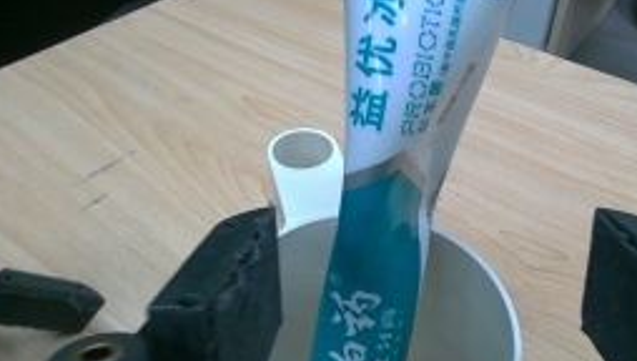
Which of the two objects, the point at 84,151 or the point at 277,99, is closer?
the point at 84,151

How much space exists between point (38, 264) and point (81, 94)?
0.148 m

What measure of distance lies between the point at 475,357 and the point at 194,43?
35.1cm

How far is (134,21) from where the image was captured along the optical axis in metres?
0.464

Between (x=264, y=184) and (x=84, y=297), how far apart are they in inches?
4.27

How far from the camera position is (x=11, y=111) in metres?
0.377

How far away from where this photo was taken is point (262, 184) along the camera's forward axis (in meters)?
0.313

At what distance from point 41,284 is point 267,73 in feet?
0.704

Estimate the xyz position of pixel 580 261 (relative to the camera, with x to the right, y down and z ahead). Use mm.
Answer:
(131, 41, 257)

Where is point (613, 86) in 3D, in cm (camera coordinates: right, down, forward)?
(21.0, -6.8, 36.9)

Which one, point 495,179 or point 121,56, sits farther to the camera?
point 121,56

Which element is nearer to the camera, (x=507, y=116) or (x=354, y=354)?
(x=354, y=354)

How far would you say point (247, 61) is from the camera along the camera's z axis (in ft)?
1.353

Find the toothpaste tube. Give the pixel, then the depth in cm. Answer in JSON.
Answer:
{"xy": [392, 224], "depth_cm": 11.1}

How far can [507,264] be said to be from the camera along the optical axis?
0.851 feet

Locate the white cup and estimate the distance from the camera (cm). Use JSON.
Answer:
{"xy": [460, 337], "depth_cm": 15.4}

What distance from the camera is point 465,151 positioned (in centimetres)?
32.4

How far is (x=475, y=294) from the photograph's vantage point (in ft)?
0.468

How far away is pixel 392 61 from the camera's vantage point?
8.9cm
